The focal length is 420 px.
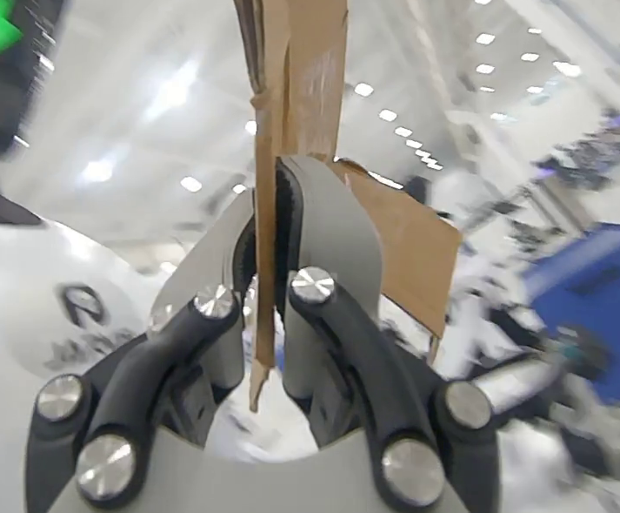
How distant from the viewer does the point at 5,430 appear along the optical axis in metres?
0.188

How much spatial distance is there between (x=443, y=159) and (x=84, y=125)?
18.587ft

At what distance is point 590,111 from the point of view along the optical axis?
18.932 feet

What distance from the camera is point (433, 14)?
5.666 metres

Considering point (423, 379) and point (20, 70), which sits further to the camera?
point (20, 70)

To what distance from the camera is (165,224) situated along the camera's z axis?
6715 millimetres

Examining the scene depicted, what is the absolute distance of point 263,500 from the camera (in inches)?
2.47

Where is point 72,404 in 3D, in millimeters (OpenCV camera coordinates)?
(-40, 26, 71)

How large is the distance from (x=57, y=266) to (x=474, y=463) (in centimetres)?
26.3

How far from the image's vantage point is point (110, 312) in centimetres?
26.8

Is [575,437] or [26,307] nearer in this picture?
[26,307]

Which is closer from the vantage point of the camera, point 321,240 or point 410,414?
point 410,414

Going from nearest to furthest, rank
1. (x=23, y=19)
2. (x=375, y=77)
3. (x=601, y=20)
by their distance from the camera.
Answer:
(x=23, y=19) → (x=601, y=20) → (x=375, y=77)

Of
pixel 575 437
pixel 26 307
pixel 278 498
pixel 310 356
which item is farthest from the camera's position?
pixel 575 437

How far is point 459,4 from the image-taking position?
18.576 feet

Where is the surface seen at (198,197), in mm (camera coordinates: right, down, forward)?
(-1743, -966, 6719)

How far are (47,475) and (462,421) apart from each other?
0.217ft

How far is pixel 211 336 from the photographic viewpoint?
8.1 cm

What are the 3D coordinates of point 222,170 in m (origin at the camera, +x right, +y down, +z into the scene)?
(-1.345, -1.404, 6.665)

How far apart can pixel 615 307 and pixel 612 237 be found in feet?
0.965

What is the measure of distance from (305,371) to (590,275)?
1514mm

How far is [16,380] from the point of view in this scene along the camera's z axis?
0.646 feet

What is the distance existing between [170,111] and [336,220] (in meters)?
5.540
